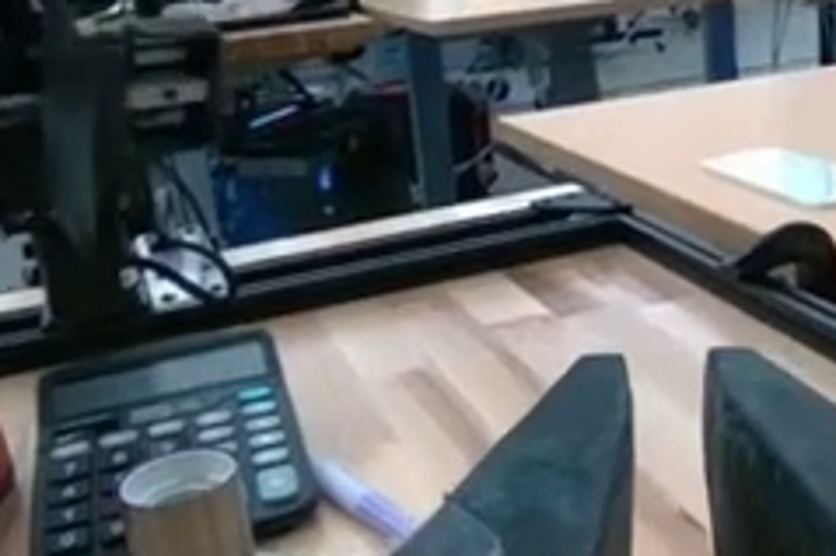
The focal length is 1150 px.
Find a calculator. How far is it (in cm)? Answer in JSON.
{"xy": [173, 396], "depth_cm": 56.3}
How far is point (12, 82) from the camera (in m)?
0.41
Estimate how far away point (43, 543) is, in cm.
47.0
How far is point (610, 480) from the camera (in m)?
0.08
